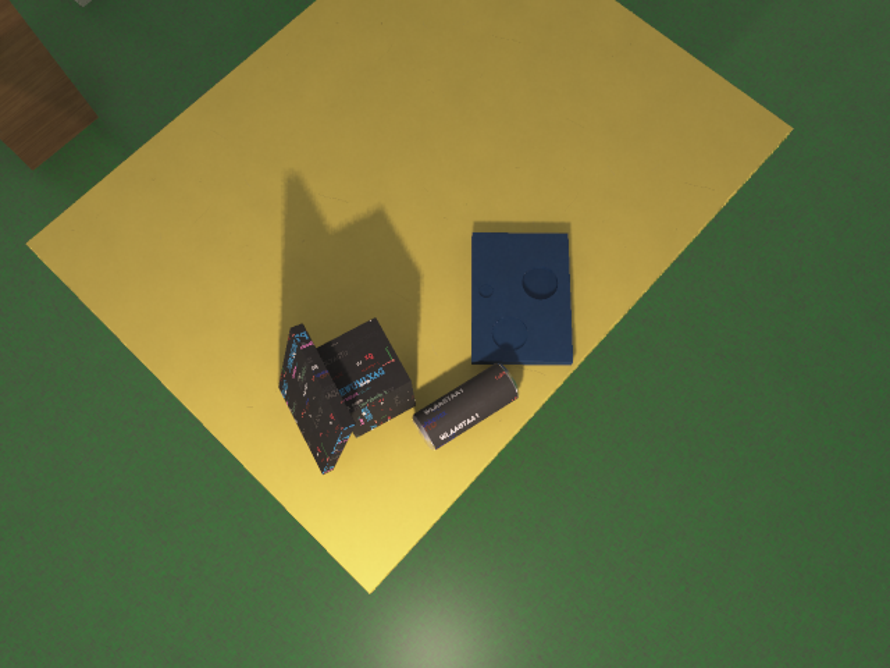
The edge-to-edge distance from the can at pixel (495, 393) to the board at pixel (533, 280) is 0.8 centimetres.
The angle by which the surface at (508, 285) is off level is 0 degrees.
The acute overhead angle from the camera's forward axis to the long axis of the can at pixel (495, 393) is 58 degrees.
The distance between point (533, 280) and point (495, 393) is 18.2 centimetres.
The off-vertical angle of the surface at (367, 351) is 90 degrees.
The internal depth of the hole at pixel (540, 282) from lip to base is 0.8 centimetres.
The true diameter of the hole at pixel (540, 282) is 4.9 centimetres.
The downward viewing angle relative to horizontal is 72 degrees.
